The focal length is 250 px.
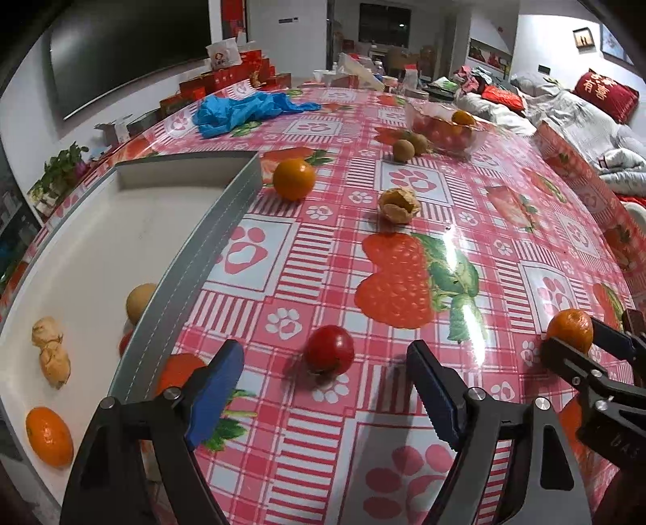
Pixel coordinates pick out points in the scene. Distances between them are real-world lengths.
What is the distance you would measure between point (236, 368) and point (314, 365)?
3.6cm

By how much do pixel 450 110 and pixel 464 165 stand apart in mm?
127

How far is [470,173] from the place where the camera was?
0.25 m

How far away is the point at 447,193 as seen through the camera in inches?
8.32

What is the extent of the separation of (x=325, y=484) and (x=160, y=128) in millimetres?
461

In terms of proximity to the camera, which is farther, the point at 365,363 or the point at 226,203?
the point at 226,203

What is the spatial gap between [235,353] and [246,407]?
1.09 inches

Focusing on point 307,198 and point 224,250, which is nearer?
point 224,250

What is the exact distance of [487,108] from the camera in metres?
1.28

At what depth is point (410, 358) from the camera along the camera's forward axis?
0.355 ft

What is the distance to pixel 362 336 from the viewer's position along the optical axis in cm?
12.6

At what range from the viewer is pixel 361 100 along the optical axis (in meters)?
0.43

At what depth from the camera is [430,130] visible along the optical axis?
0.839 ft

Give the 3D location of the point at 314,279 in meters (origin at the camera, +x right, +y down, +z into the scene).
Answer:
(-0.007, 0.002, 0.148)

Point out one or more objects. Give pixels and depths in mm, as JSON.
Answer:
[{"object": "desk", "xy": [505, 250], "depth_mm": 168}, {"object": "empty peel", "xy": [398, 205], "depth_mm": 166}, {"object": "grey tray wall", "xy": [194, 283], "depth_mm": 133}, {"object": "red tomato", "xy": [330, 349], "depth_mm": 101}]

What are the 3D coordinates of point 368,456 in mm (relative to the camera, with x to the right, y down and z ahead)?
(19, 80, 89)

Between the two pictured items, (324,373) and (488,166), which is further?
(488,166)

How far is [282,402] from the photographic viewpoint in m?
0.10
